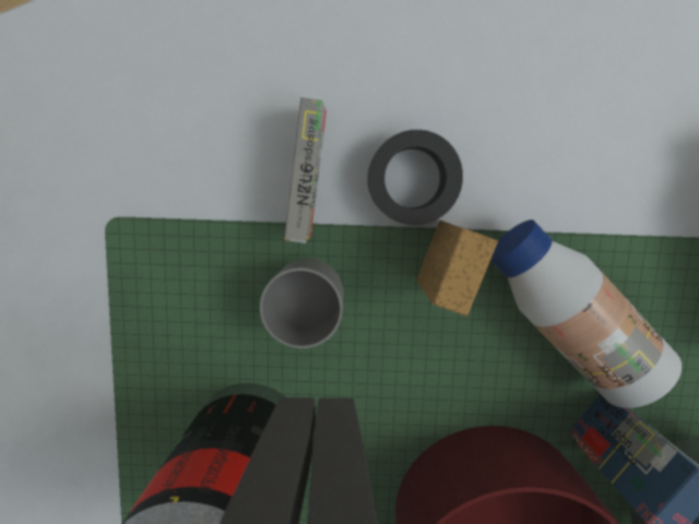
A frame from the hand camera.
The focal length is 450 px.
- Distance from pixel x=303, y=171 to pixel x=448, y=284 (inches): 3.4
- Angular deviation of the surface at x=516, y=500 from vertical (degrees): 90
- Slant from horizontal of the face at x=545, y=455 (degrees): 89
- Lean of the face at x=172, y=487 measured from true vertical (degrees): 0
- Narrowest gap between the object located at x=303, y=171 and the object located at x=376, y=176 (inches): 1.1
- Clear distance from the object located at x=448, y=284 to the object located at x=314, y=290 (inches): 1.7
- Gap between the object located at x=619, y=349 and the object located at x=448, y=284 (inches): 0.4
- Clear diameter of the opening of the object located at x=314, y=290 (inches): 1.6
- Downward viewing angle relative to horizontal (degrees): 80
